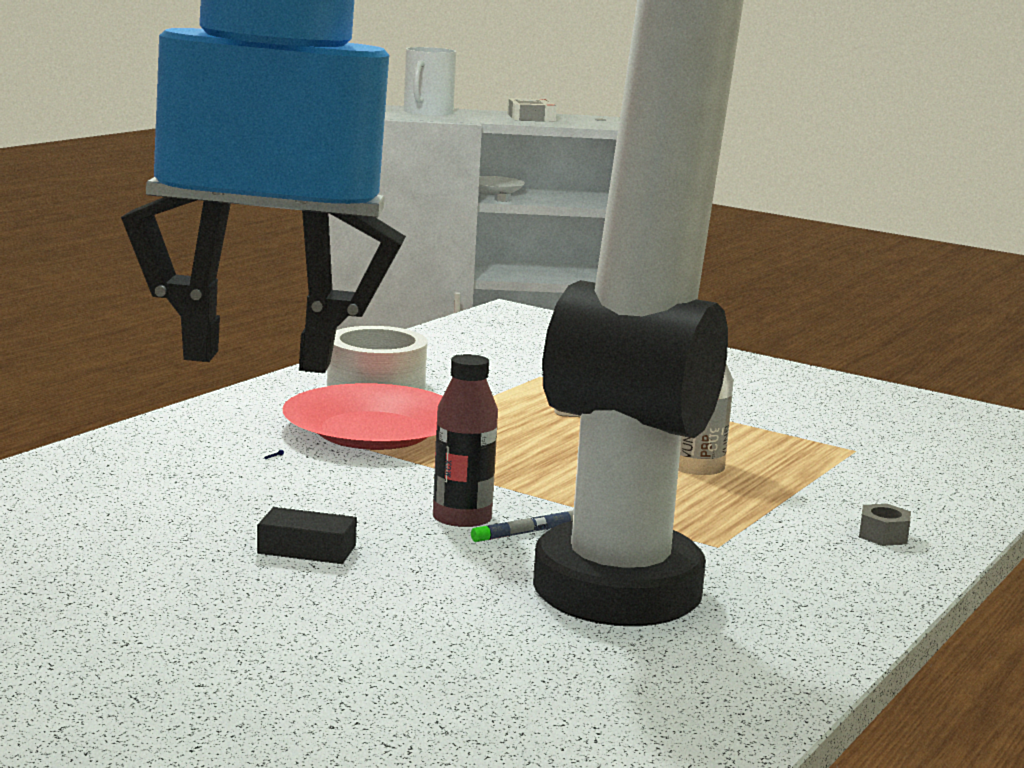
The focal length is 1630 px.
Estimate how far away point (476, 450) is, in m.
1.277
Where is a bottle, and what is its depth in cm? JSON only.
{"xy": [465, 445], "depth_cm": 127.4}
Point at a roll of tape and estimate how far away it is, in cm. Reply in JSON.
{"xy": [378, 363], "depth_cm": 158.3}
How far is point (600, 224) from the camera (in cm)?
310.8
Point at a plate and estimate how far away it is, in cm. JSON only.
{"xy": [366, 414], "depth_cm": 153.7}
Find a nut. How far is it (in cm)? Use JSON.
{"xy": [885, 524], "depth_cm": 130.1}
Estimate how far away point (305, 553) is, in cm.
121.4
